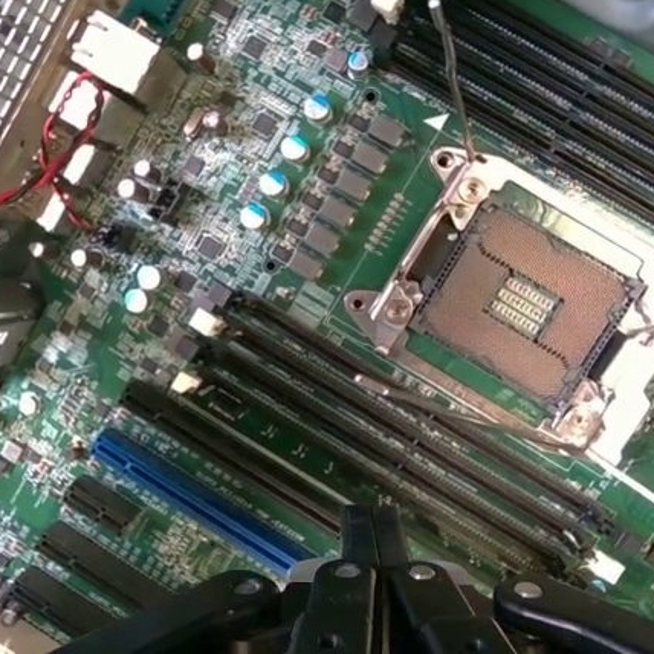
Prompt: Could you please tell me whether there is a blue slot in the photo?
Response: Yes, there is a blue slot in the photo.

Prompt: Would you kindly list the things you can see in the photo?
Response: I can see a green circuit board, a processor socket, black slots, a blue slot, small capacitors, red and black wires, metal levers and a black gripper.

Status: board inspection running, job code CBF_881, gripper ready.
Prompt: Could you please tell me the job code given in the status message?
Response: The job code is CBF_881.

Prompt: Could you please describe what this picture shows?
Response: A black gripper is positioned over a green computer circuit board that has an open processor socket, long slots and many small electronic components.

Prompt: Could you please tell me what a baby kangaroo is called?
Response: A joey.

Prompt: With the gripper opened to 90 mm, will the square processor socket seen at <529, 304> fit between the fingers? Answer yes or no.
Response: yes

